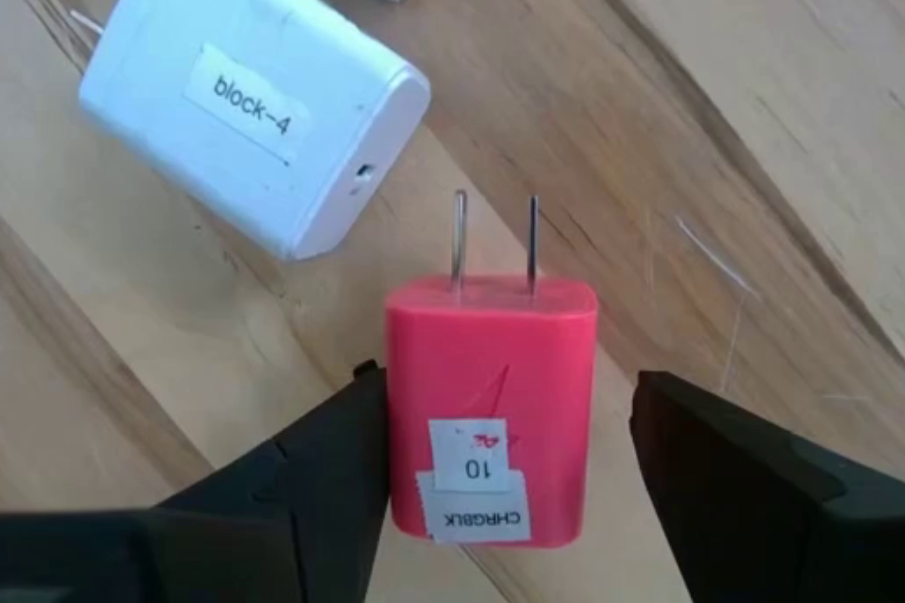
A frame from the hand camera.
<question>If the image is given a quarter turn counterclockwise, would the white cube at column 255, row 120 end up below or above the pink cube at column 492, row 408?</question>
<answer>below</answer>
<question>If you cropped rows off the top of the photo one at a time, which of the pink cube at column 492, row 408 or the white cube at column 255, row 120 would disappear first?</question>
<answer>the white cube</answer>
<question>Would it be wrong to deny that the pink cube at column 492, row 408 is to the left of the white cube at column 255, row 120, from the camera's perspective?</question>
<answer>no</answer>
